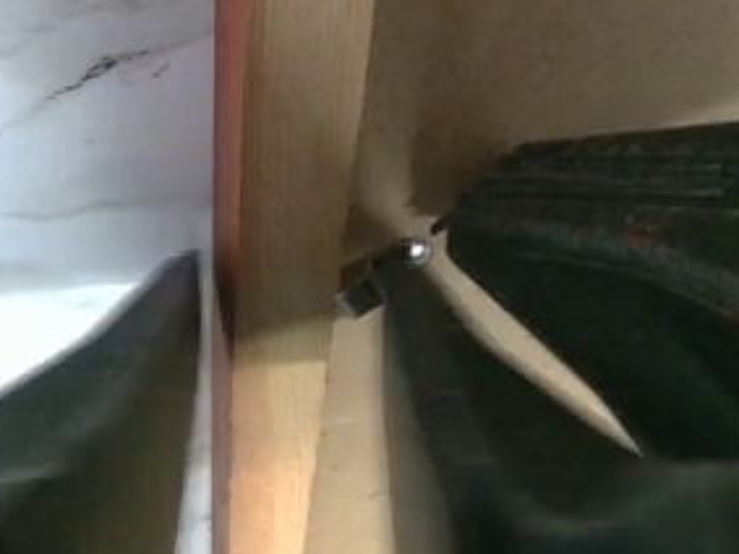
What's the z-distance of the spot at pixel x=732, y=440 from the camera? 10.9 centimeters
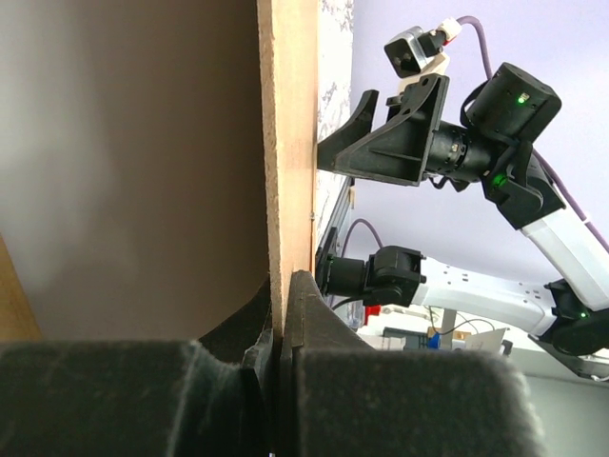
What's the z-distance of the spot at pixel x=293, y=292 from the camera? 11.5 centimeters
